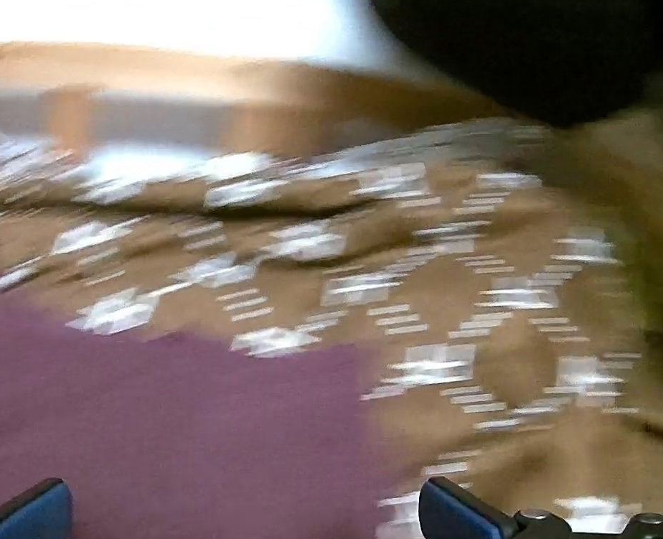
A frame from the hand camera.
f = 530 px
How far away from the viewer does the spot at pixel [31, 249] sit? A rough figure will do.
I'd estimate 13 inches.
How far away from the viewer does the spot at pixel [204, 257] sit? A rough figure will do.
I'd estimate 14 inches.
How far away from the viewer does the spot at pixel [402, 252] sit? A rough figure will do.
I'd estimate 15 inches.
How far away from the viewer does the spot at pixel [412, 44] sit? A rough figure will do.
I'd estimate 14 inches.
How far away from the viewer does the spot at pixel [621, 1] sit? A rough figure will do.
I'd estimate 11 inches.
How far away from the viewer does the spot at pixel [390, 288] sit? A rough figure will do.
I'd estimate 14 inches.
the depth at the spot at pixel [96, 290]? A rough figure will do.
Estimated at 13 inches.
